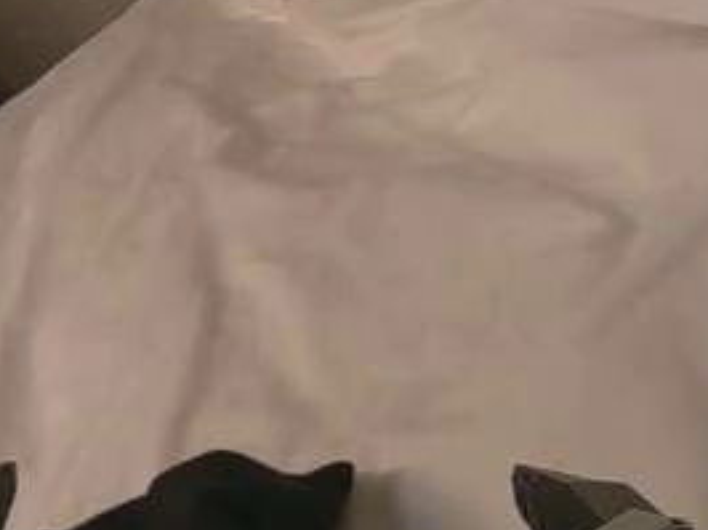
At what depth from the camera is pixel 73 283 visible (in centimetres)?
59.9

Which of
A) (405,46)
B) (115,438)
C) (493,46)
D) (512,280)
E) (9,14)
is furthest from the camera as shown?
(9,14)

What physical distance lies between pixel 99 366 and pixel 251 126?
0.21 m

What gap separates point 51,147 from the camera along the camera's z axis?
919mm

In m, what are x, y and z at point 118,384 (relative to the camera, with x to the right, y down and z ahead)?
(-0.113, 0.057, 0.488)

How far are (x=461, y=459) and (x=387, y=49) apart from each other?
16.26 inches

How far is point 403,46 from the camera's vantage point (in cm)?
65.6

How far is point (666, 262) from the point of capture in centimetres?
32.2

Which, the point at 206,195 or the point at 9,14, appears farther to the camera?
the point at 9,14

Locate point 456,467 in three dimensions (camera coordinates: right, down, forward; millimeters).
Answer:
(29, 59, 311)

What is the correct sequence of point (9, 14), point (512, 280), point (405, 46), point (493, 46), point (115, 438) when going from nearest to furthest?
1. point (512, 280)
2. point (115, 438)
3. point (493, 46)
4. point (405, 46)
5. point (9, 14)

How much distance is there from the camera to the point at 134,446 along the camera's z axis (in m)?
0.44

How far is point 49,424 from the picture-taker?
1.648 feet

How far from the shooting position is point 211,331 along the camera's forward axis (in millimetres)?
476

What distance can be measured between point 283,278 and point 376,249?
48 mm

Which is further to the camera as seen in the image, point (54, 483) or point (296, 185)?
point (296, 185)

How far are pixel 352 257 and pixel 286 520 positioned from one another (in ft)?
0.56

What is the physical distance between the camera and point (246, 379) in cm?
43.6

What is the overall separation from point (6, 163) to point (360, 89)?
1.703 feet

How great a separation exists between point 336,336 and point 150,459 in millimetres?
93

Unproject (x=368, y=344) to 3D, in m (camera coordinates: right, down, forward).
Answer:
(0.005, 0.031, 0.413)

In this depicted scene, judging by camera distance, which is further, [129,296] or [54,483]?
[129,296]

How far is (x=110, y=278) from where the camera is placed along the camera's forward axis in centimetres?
57.6
